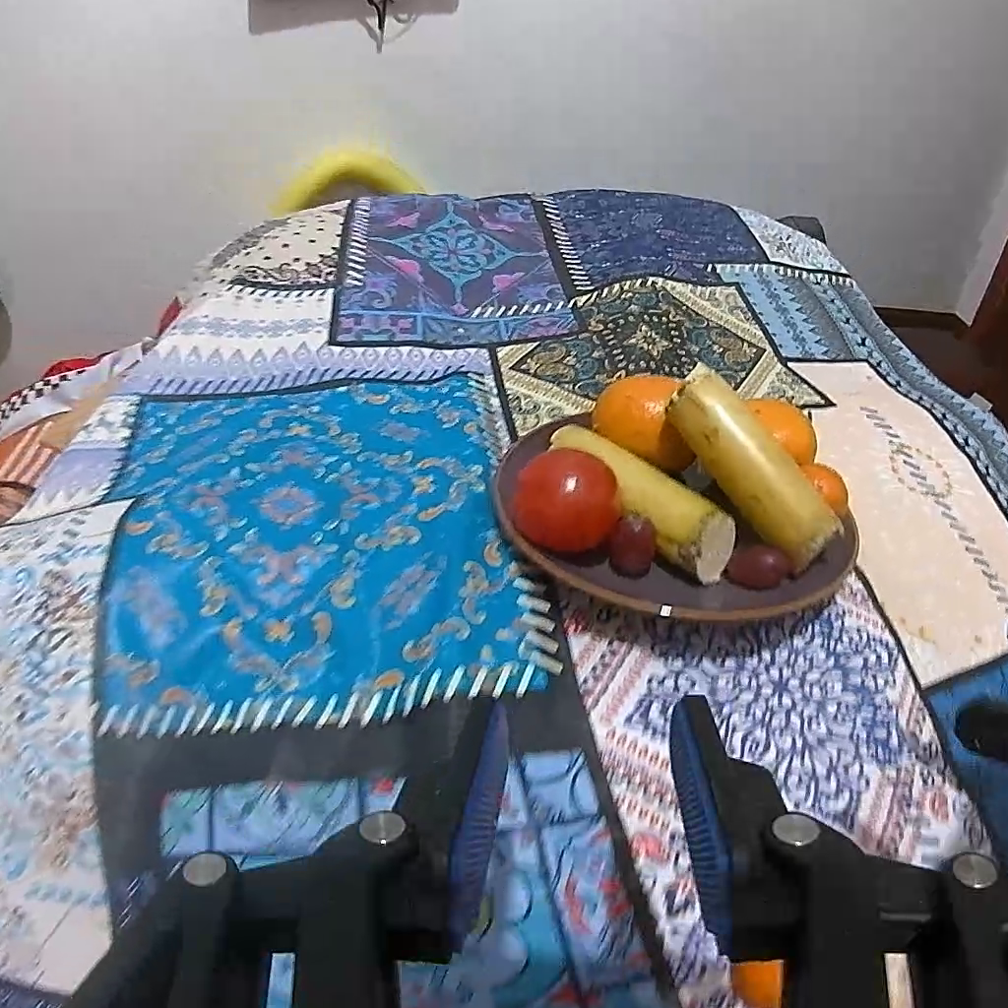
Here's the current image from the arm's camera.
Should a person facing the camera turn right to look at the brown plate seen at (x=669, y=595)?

no

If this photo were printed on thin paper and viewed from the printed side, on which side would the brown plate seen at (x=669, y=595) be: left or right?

right

